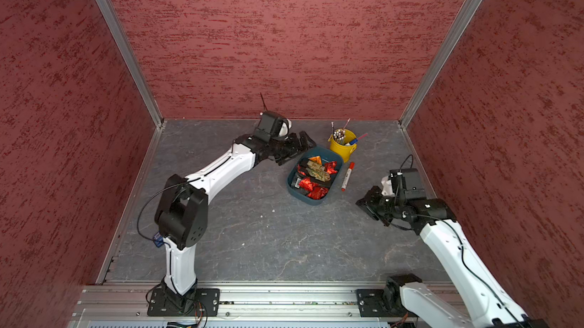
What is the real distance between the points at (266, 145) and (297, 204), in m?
0.38
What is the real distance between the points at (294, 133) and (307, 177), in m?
0.24
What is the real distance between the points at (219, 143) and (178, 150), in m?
0.18
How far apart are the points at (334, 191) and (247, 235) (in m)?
0.37
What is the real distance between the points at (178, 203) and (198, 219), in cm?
8.0
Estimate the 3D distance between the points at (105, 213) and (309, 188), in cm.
71.6
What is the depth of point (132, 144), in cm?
105.6
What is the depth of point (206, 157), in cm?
109.9
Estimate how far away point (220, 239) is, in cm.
87.8
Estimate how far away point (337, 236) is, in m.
0.89
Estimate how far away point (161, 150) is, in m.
1.13
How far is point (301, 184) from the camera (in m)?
0.95
